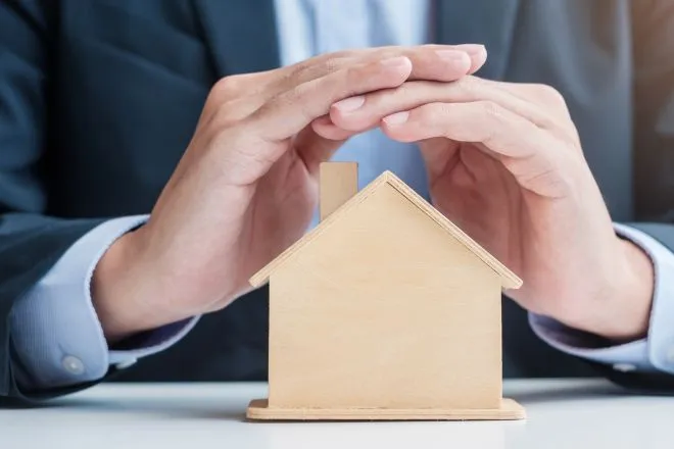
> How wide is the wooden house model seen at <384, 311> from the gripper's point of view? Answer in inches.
That'd be about 5.2 in.
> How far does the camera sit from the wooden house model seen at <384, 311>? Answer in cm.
Roughly 70.8 cm from the viewpoint.
